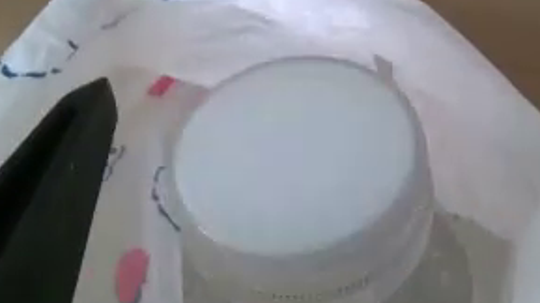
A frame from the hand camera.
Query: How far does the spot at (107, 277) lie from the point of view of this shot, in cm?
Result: 28.9 centimetres from the camera.
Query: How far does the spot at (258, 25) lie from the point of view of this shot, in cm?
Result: 26.1 centimetres from the camera.
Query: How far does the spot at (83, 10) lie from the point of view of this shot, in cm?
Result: 24.7 centimetres from the camera.
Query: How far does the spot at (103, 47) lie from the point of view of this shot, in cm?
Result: 26.0 centimetres from the camera.
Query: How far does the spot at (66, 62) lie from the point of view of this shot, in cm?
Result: 24.5 centimetres from the camera.
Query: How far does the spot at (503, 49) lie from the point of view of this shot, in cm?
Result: 40.3 centimetres from the camera.
